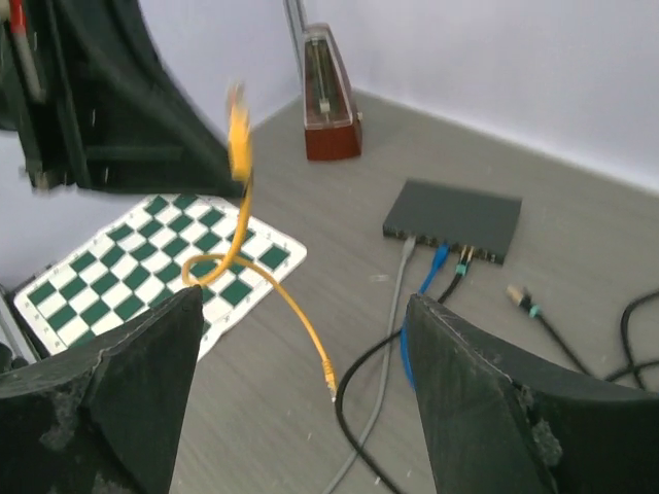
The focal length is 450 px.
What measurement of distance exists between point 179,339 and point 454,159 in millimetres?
652

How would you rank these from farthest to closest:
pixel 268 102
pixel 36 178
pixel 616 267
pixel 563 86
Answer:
pixel 268 102 → pixel 563 86 → pixel 616 267 → pixel 36 178

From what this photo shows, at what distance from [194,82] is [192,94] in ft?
0.069

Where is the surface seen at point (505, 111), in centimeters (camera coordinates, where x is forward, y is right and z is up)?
(70.8, 27.4, 21.2)

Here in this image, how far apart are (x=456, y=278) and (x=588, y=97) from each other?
0.312 metres

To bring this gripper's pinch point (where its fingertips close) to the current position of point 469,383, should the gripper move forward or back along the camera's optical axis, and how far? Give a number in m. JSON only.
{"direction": "back", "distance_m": 0.059}

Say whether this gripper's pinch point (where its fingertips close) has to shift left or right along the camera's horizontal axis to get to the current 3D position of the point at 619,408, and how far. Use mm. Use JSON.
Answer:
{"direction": "right", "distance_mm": 41}

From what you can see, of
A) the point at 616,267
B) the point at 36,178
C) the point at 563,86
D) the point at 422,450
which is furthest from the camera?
the point at 563,86

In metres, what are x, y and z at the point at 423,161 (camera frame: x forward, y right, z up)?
(0.717, 0.149, 0.137)

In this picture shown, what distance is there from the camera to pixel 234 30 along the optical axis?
0.817 metres

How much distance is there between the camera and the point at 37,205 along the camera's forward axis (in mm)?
709

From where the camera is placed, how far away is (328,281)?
58.9cm

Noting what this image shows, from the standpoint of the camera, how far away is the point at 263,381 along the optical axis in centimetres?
50.8

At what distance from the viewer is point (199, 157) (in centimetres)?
21.7

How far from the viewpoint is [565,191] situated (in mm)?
626

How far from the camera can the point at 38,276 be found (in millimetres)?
690

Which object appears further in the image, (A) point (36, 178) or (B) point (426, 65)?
(B) point (426, 65)

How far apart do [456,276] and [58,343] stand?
53.7cm

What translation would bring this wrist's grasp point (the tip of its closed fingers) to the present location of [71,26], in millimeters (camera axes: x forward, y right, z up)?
(34, -99, 111)

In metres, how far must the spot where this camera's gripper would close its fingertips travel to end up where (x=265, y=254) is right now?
0.495

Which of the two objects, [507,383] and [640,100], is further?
[640,100]

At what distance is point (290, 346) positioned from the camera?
0.534m

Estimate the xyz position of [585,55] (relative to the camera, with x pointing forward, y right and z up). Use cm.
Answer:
(57.8, 32.5, 24.4)

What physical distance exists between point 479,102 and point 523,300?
0.367m

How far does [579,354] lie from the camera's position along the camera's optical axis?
1.555ft

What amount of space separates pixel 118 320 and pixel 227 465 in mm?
267

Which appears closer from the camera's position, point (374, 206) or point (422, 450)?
point (422, 450)
